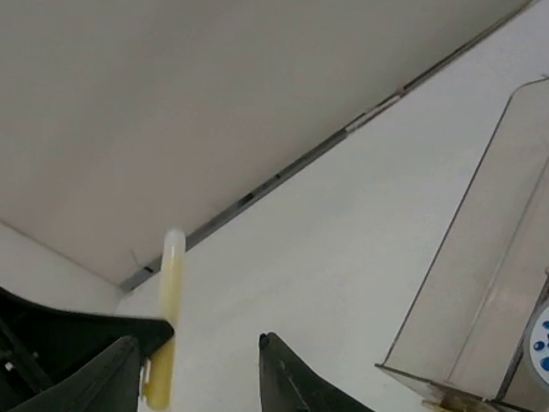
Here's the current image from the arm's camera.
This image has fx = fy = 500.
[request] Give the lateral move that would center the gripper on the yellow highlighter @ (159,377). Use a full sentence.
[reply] The off-center distance of the yellow highlighter @ (159,377) from the gripper centerline is 2.9 centimeters left.
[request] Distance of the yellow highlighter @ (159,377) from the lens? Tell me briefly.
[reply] The depth at the yellow highlighter @ (159,377) is 30.2 centimeters.
